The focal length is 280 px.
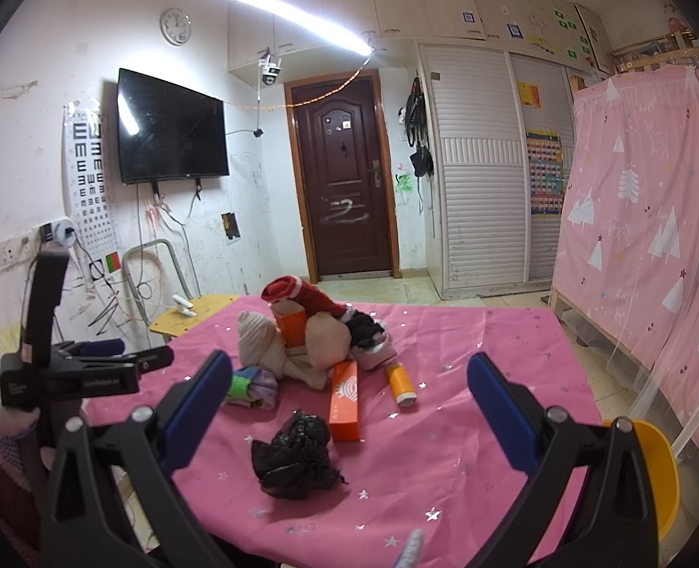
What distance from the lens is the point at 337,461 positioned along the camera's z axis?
19.0 centimetres

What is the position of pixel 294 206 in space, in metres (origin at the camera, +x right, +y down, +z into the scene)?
(-0.522, -0.733, 2.601)

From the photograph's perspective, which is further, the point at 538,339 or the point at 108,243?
the point at 108,243

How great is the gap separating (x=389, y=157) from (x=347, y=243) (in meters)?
0.916

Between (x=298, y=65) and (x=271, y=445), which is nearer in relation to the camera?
(x=271, y=445)

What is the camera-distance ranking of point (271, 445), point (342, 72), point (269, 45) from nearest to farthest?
point (271, 445), point (269, 45), point (342, 72)

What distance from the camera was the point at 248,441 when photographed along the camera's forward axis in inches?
8.30

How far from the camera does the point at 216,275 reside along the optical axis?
1.659 m

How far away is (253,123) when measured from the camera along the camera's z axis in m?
2.163

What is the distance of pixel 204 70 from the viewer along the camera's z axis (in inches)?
51.63

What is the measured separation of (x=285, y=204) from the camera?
2.595m

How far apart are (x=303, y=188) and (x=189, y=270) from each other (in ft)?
4.902

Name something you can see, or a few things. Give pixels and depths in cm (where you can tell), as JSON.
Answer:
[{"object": "crumpled black plastic bag", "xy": [298, 455], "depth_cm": 16.3}, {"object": "orange tube", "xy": [400, 382], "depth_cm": 26.3}, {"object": "orange box", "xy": [345, 401], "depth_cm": 23.2}, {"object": "yellow bin", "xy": [657, 471]}, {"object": "pink starred tablecloth", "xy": [459, 430], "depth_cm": 20.1}]

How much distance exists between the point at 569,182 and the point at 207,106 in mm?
2261

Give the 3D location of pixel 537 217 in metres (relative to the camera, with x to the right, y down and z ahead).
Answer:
(1.488, -0.519, 1.843)

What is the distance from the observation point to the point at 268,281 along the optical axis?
248.3 centimetres

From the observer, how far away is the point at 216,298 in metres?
1.178

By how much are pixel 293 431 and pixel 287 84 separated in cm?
284.2
